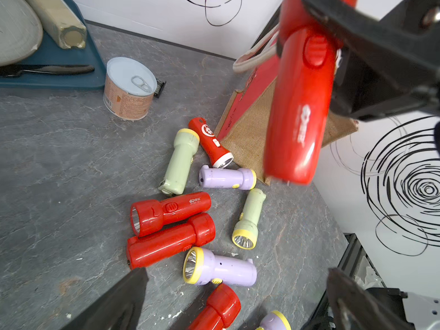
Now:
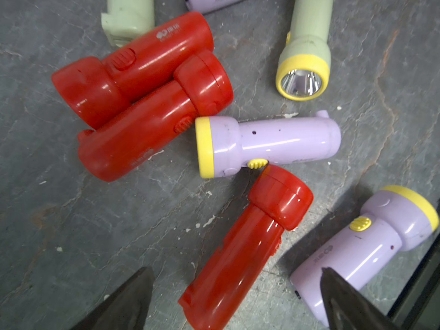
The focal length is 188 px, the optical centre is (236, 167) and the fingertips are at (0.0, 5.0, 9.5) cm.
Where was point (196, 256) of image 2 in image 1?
out of view
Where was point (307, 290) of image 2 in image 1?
out of view
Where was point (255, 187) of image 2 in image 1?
[213, 295]
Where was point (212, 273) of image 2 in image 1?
out of view
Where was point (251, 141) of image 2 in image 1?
[219, 268]
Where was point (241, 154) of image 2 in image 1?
[213, 274]
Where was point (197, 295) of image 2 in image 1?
out of view
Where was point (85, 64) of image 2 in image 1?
[155, 204]
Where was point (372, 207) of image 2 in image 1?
[265, 321]
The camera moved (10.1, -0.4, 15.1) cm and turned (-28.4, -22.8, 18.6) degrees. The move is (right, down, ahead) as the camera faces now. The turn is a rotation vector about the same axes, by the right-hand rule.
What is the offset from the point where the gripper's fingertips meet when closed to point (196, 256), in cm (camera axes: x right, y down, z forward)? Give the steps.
Same point in image 1: out of view, so can't triangulate
Depth ≈ 16.2 cm
Right of the camera ≈ -3.5 cm
Down from the camera ≈ 7.2 cm
From the fingertips = (right, down, depth) - fingertips = (-3.5, 7.2, 16.2) - (0.0, 5.0, 9.5) = (-3.5, 2.2, 6.7) cm
Is that point where the fingertips would close? no
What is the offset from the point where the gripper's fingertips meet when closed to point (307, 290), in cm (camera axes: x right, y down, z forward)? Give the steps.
Same point in image 1: out of view, so can't triangulate
Depth ≈ 14.0 cm
Right of the camera ≈ 5.3 cm
Down from the camera ≈ 8.6 cm
From the fingertips = (right, down, depth) - fingertips = (5.3, 8.6, 14.0) - (0.0, 5.0, 9.5) = (5.3, 3.6, 4.5) cm
Is that point where the fingertips would close? no
